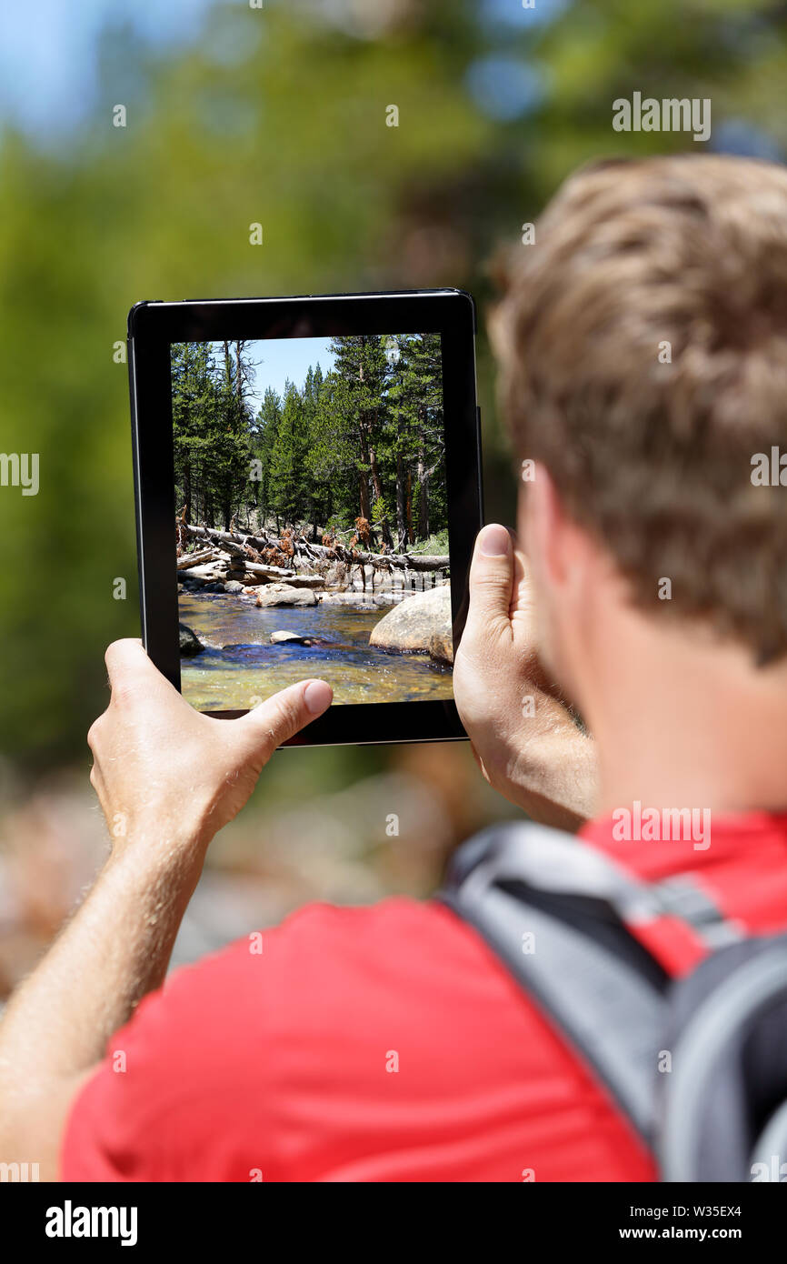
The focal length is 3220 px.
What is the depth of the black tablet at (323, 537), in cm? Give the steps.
Edge pixels: (306, 297), (306, 747)
Physical size ≈ 24.9 cm
Size in pixels = 747 - 297 = 450 px
Distance from the camera = focal length * physical size / size in pixels = 3220 * 24.9 / 450 = 178.2 cm
